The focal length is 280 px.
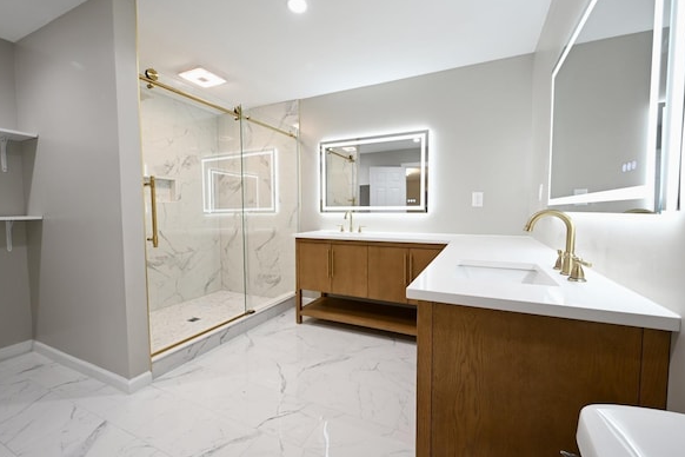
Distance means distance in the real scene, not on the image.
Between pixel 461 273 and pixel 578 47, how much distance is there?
1078 mm

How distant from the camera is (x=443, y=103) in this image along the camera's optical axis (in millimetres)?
2599

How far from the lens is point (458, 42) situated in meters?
2.15

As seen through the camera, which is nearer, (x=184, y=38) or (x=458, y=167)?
(x=184, y=38)

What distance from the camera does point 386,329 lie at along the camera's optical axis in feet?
7.83

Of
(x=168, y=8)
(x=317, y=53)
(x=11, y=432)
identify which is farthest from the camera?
(x=317, y=53)

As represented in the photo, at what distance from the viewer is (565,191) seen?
137cm

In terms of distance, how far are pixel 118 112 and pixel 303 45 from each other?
4.44ft

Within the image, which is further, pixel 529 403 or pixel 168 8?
pixel 168 8

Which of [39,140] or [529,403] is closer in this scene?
[529,403]

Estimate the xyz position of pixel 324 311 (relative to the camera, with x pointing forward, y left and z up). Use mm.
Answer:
(2724, 175, -802)

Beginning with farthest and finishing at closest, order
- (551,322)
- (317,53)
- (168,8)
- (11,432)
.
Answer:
(317,53), (168,8), (11,432), (551,322)

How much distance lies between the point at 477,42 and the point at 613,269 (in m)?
1.97

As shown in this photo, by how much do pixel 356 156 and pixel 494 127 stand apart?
129 cm

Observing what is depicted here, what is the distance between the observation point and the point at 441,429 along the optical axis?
92 cm

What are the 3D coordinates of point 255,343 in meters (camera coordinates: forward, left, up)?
(2.35, 0.72, -0.96)

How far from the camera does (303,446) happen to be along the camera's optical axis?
4.30 ft

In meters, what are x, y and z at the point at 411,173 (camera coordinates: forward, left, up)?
(2.75, -0.67, 0.53)

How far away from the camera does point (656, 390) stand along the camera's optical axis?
0.69 meters

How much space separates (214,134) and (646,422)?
350cm

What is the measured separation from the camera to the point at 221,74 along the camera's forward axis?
2615 millimetres

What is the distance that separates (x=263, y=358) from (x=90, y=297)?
1197mm

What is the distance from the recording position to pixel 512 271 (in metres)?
1.31
